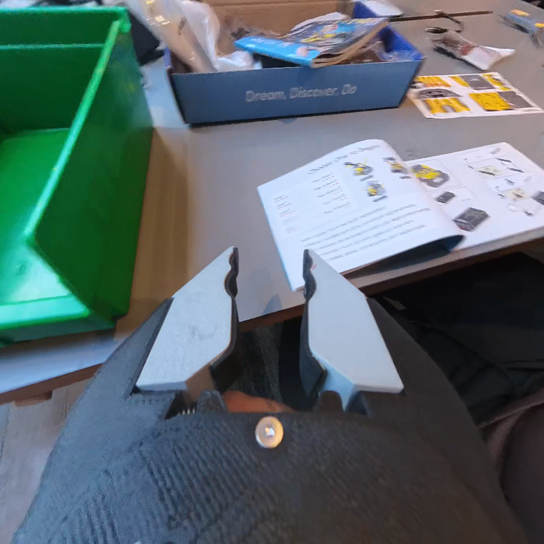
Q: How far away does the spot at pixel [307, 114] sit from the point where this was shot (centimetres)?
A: About 32.8 centimetres from the camera.
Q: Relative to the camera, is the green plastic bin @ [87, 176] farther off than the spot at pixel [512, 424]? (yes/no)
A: no
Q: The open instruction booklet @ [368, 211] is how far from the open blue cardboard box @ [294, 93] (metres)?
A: Around 0.202 metres.
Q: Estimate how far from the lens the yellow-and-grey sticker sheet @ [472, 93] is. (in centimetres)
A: About 37.2 centimetres.
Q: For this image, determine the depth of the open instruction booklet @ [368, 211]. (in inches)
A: Around 8.4 inches.
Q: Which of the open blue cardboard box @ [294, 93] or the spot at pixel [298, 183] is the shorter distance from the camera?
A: That would be the spot at pixel [298, 183].
